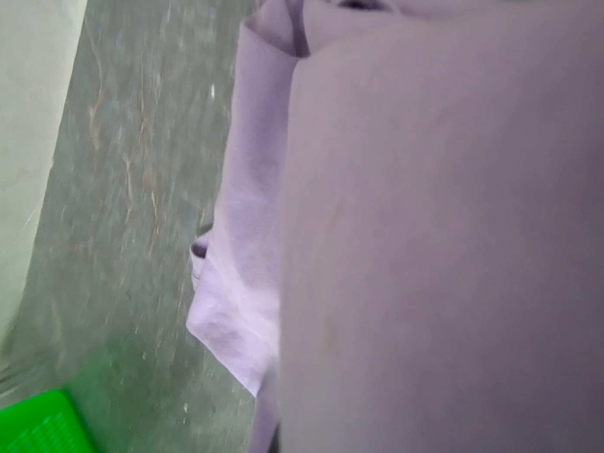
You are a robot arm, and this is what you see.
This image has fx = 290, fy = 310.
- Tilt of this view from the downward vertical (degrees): 35
